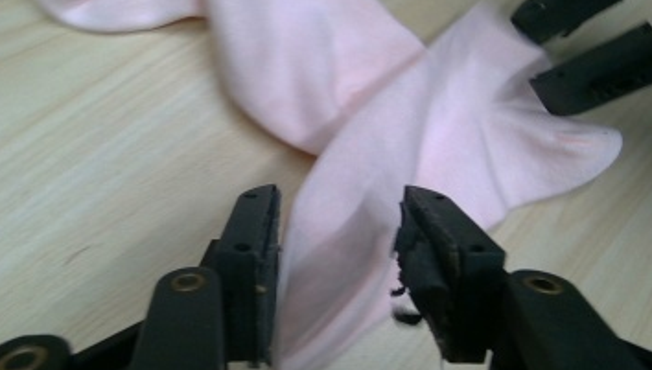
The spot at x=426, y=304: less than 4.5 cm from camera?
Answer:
nope
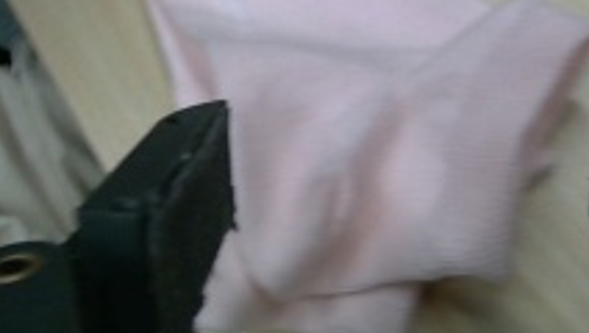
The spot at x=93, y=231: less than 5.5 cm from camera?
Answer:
nope
